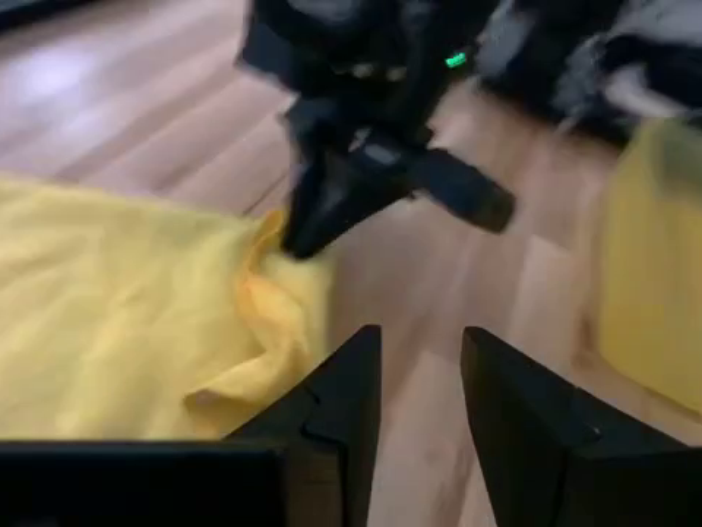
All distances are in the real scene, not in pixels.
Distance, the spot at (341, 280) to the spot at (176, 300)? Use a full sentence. The 3D distance between the spot at (341, 280) and the spot at (176, 300) comes to 89 mm.
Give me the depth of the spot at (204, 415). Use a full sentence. The camera is separated from the spot at (204, 415) by 211 mm.
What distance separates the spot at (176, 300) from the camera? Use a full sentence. From where the picture was taken, the spot at (176, 300) is about 244 mm away.
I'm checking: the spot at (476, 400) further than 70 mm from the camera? yes
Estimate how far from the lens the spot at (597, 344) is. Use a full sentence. From the lens, the spot at (597, 344) is about 290 mm away.
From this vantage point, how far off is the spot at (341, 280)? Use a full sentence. The distance between the lens and the spot at (341, 280) is 277 mm.
